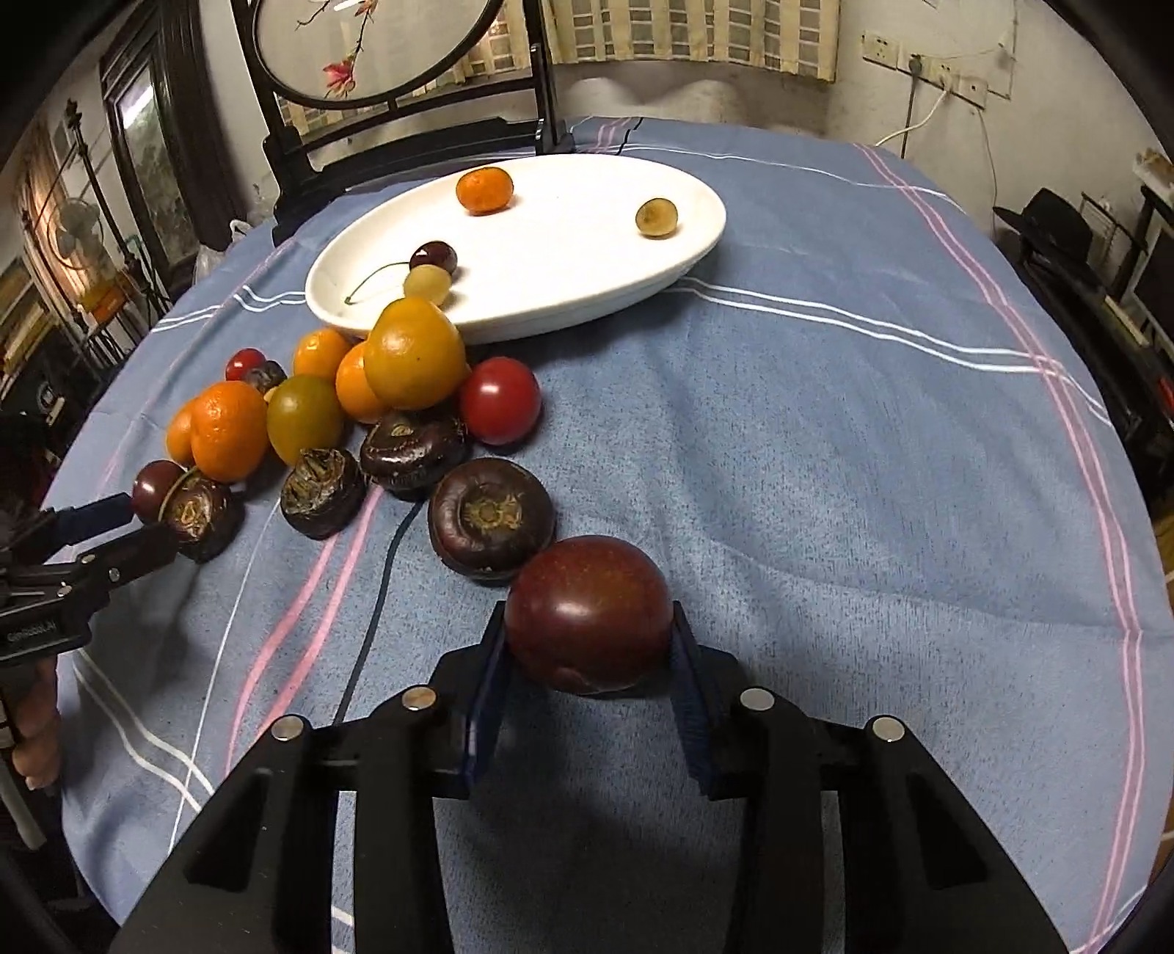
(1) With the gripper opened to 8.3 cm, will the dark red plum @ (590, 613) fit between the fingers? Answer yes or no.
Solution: yes
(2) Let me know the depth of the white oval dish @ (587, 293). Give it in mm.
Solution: It's 160 mm away.
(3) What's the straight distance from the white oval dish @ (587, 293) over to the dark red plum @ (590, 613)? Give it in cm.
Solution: It's about 12.2 cm.
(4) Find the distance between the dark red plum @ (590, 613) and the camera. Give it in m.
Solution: Depth: 0.093 m.
